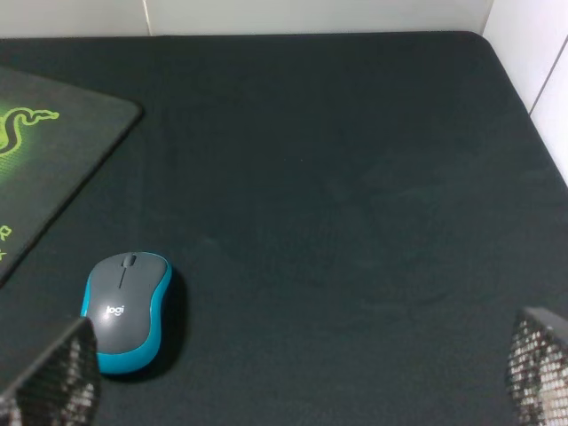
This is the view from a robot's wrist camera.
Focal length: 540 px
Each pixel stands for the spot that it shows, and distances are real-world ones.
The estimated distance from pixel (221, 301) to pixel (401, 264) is 5.8 in.
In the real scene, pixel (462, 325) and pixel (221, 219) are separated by 8.2 in, point to point.
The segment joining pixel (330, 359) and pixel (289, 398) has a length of 1.6 in.
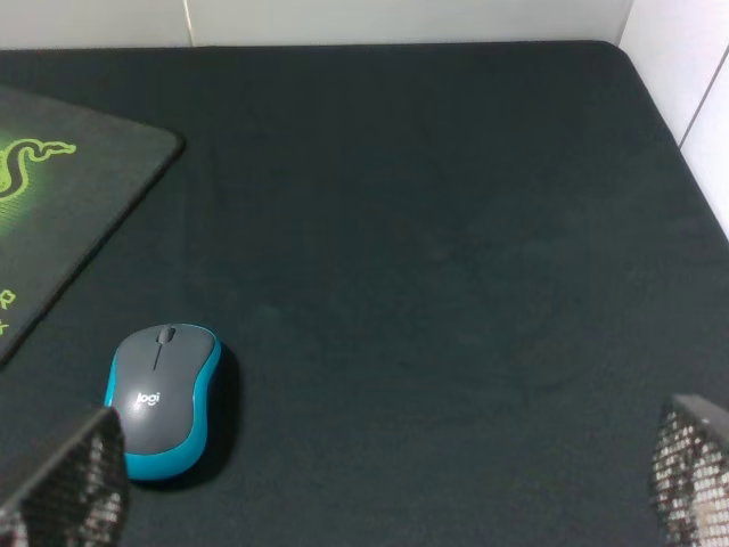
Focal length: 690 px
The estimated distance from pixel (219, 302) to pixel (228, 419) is 3.4 in.
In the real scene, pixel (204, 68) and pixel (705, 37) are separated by 16.0 in, point to point.
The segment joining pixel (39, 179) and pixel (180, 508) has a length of 11.1 in.
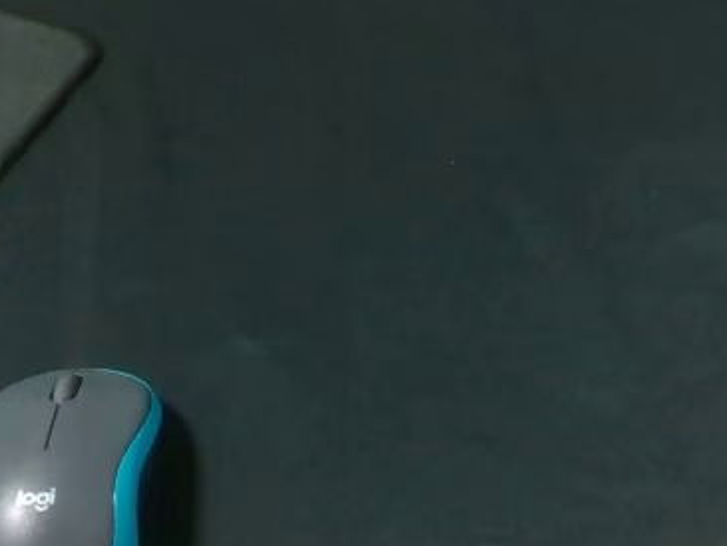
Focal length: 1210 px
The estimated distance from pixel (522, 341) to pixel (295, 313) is 3.4 in.
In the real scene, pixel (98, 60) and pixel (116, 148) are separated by 2.3 in, point to point.
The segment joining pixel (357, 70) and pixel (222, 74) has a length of 2.4 in.
